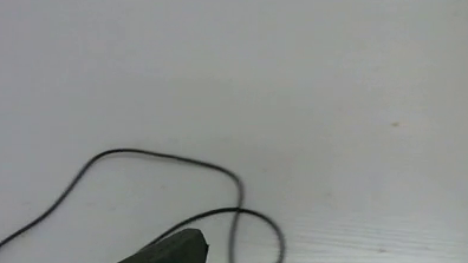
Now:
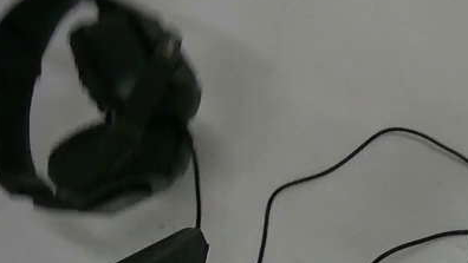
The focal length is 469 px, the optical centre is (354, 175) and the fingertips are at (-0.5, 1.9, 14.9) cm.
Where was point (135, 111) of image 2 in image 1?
out of view
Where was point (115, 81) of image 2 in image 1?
out of view
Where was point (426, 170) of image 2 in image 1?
[149, 181]
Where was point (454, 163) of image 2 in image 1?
[174, 166]
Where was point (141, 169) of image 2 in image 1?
out of view
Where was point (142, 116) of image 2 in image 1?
out of view
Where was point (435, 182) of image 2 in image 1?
[161, 189]
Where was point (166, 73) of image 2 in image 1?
out of view
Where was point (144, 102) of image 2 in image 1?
out of view
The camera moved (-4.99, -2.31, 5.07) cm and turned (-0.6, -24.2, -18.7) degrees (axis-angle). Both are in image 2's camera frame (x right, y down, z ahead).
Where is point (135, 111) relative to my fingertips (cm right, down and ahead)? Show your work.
Match in image 1: out of view, so can't triangulate
Depth ~ 26.7 cm
Right of the camera = (x - centre x) * depth / focal length = (135 - 354) * 26.7 / 469 = -12.5 cm
Down from the camera = (y - centre y) * depth / focal length = (111 - 175) * 26.7 / 469 = -3.6 cm
From the fingertips = (right, down, depth) - fingertips = (-12.5, -3.6, 26.7) - (-0.5, 1.9, 14.9) = (-12.0, -5.5, 11.8) cm
Between the fingers? no
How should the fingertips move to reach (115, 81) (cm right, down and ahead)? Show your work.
Match in image 1: out of view, so can't triangulate
Depth ~ 27.1 cm
Right of the camera ~ -14.0 cm
Down from the camera ~ -5.5 cm
From the fingertips = (right, down, depth) - fingertips = (-14.0, -5.5, 27.1) - (-0.5, 1.9, 14.9) = (-13.5, -7.4, 12.2) cm
Between the fingers? no
